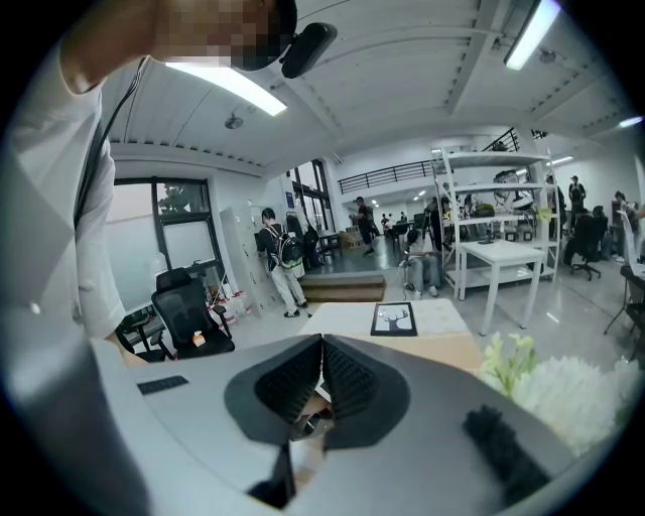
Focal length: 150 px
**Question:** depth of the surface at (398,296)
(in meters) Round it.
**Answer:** About 2.15 m.

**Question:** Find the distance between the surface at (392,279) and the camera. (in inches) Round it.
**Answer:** About 102 in.

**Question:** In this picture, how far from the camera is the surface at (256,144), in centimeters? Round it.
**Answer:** About 206 cm.

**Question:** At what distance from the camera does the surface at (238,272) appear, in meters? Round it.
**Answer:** About 2.24 m.

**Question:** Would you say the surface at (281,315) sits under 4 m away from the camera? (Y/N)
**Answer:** Y.

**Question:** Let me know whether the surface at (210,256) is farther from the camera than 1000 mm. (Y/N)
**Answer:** Y.

